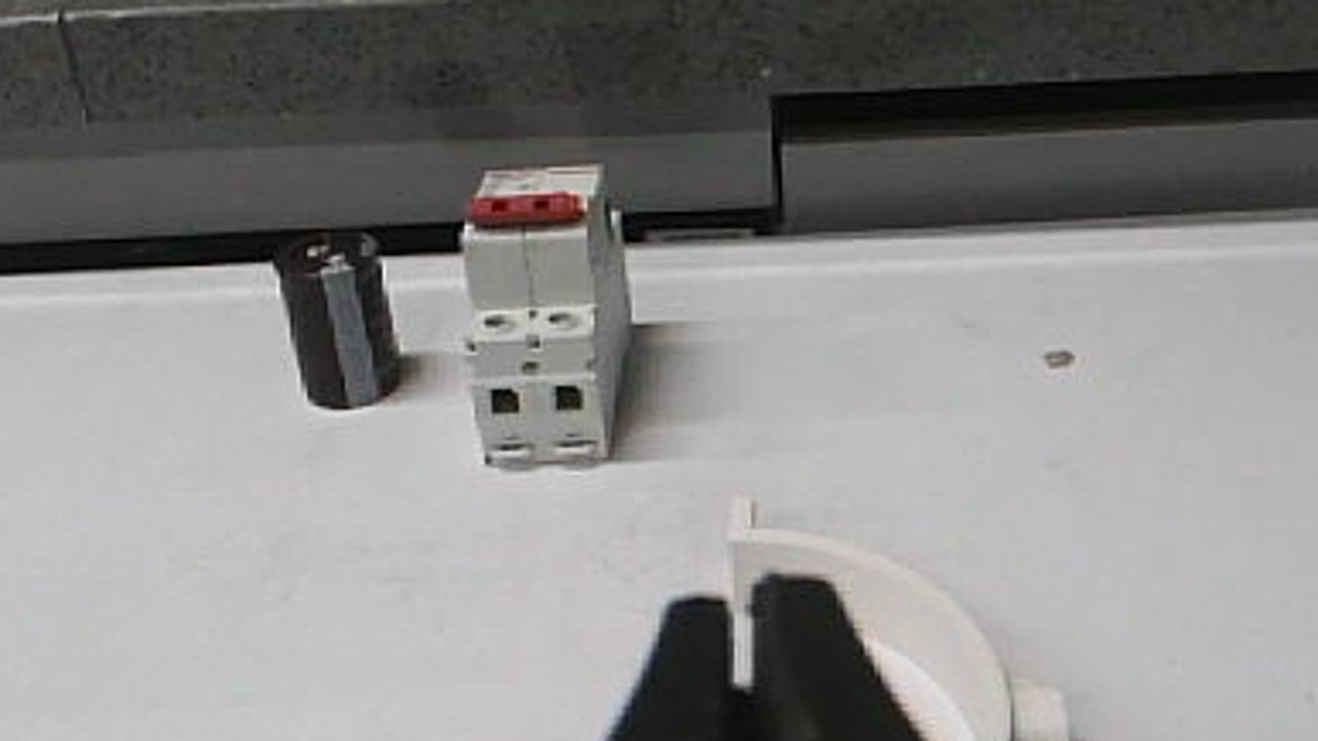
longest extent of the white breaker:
8.1 cm.
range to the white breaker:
45.1 cm.
